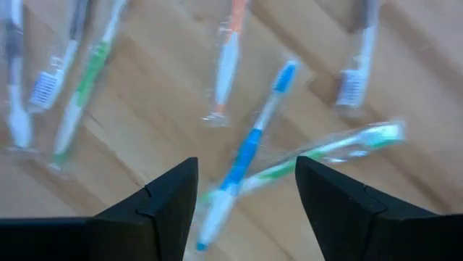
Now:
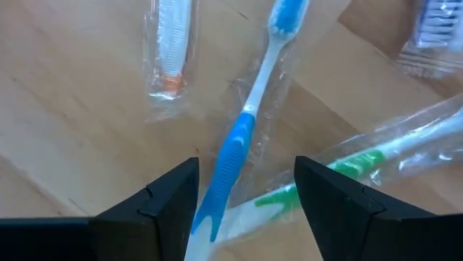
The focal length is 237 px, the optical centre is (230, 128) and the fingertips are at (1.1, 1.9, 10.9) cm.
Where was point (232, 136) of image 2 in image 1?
[248, 140]
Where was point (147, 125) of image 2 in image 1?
[201, 129]
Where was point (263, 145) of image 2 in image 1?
[263, 146]
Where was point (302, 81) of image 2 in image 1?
[287, 114]
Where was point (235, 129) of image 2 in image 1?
[250, 137]
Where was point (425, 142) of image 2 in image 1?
[342, 147]
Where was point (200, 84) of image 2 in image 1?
[234, 111]
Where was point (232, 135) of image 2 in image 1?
[248, 140]
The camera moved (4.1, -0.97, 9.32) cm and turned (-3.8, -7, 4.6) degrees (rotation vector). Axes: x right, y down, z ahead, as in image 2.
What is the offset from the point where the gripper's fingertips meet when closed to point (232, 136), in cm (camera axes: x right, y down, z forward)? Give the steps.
In image 1: (248, 140)
Lens distortion: small
Corrected for the turn = (248, 140) rotated by (3.8, 7, -4.6) degrees = (278, 122)
Parallax in x = 278 - 232 = 46 px
Pixels from centre = 278 - 230 = 48 px
Depth = (focal length * move right - pixels from centre * move ahead) / parallax = (237 * 4.1 - 48 * 9.32) / 46 = (971.7 - 447.36) / 46 = 524.34 / 46 = 11.4 cm
Right of the camera = (x - centre x) * depth / focal length = (232 - 230) * 11.4 / 237 = 0.1 cm
Down from the camera = (y - centre y) * depth / focal length = (136 - 128) * 11.4 / 237 = 0.4 cm
Offset = (right, down, depth) - fingertips = (0.1, 0.4, 11.4) - (1.1, 1.9, 10.9) = (-1.0, -1.5, 0.5) cm
Between the fingers? maybe
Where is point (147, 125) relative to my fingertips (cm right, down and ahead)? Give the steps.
In image 1: (201, 129)
Lens distortion: small
Corrected for the turn = (201, 129) rotated by (3.8, 7, -4.6) degrees = (230, 114)
Parallax in x = 230 - 147 = 83 px
Pixels from centre = 230 - 230 = 0 px
Depth = (focal length * move right - pixels from centre * move ahead) / parallax = (237 * 4.1 - 0 * 9.32) / 83 = (971.7 - 0) / 83 = 971.7 / 83 = 11.7 cm
Right of the camera = (x - centre x) * depth / focal length = (147 - 230) * 11.7 / 237 = -4.1 cm
Down from the camera = (y - centre y) * depth / focal length = (125 - 128) * 11.7 / 237 = -0.1 cm
Offset = (right, down, depth) - fingertips = (-4.1, -0.1, 11.7) - (1.1, 1.9, 10.9) = (-5.2, -2.0, 0.8) cm
Between the fingers? no
